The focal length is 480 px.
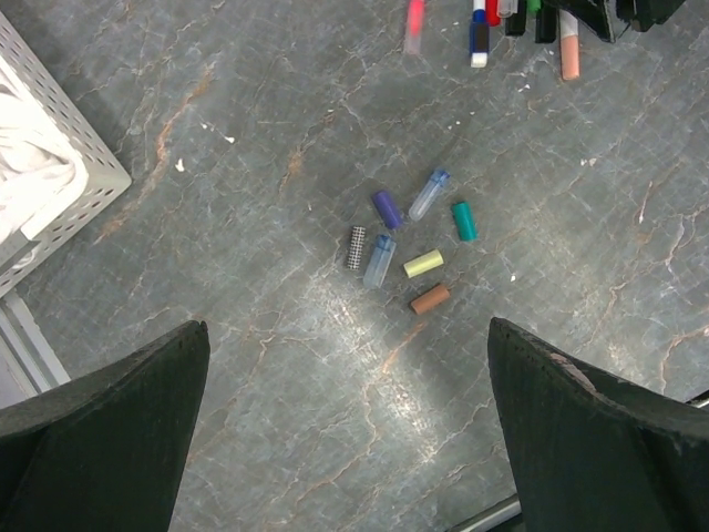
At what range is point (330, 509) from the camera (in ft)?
1.347

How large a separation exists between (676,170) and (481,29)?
0.622ft

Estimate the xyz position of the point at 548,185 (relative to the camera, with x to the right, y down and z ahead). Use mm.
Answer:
(155, -64, 382)

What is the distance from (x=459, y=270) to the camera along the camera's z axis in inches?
15.38

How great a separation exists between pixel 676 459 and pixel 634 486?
1.2cm

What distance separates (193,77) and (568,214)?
32.4 cm

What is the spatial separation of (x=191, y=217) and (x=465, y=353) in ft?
0.834

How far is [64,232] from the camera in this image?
0.382 m

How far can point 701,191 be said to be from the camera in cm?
37.7

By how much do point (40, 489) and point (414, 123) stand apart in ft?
1.185

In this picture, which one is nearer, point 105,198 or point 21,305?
point 105,198

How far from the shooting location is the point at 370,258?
39.4 centimetres

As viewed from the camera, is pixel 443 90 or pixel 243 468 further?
pixel 243 468

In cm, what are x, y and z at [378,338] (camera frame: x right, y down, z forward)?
(2.0, 6.0, 39.8)

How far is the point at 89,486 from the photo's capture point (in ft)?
0.262

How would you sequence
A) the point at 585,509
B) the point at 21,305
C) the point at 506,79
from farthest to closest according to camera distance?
1. the point at 21,305
2. the point at 506,79
3. the point at 585,509

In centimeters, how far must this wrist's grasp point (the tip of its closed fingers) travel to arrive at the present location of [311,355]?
26.1

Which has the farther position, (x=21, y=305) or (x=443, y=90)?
(x=21, y=305)

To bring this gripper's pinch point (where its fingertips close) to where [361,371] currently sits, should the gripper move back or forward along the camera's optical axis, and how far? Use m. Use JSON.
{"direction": "forward", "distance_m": 0.252}

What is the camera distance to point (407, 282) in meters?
0.394

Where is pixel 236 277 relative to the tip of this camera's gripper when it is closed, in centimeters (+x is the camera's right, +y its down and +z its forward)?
(-9.6, -0.9, 25.1)

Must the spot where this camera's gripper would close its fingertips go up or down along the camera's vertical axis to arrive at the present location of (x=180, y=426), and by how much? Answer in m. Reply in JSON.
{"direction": "down", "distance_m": 0.022}

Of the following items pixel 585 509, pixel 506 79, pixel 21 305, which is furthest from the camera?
pixel 21 305

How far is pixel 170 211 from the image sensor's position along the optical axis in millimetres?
399

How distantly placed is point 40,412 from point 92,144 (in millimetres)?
347

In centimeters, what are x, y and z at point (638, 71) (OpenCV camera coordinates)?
(22.2, -15.2, 37.3)

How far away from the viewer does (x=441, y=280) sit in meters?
0.392
